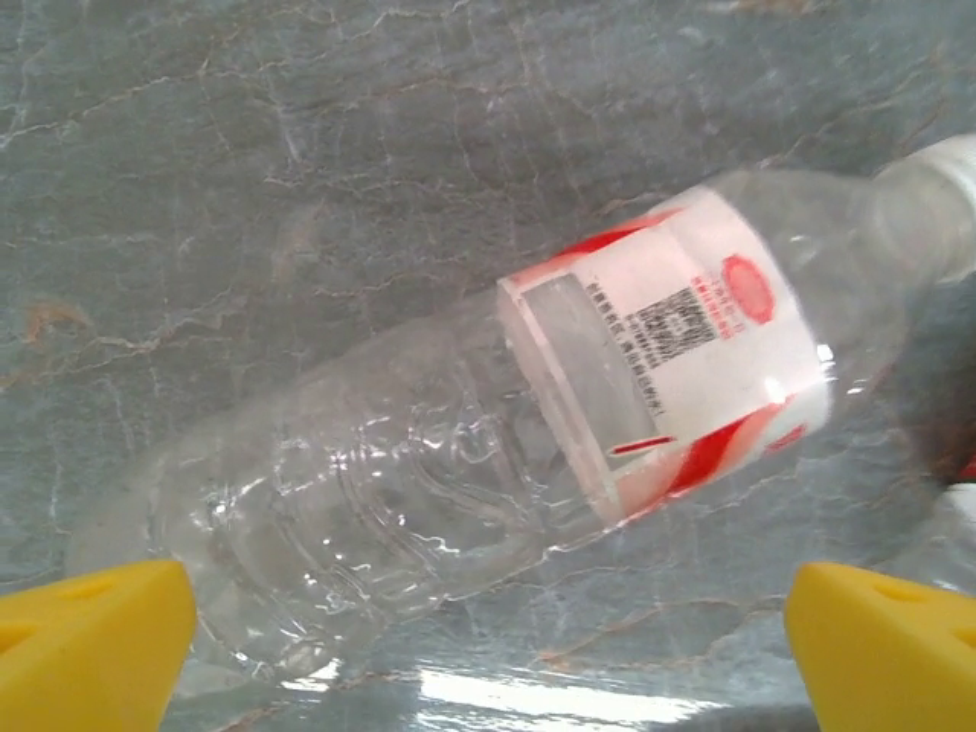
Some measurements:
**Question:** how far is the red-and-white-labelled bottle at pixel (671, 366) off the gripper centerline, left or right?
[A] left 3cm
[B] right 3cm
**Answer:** B

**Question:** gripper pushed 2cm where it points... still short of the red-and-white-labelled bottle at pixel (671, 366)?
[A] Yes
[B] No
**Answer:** A

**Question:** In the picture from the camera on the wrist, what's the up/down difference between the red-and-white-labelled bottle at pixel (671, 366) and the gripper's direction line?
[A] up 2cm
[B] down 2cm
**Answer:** A

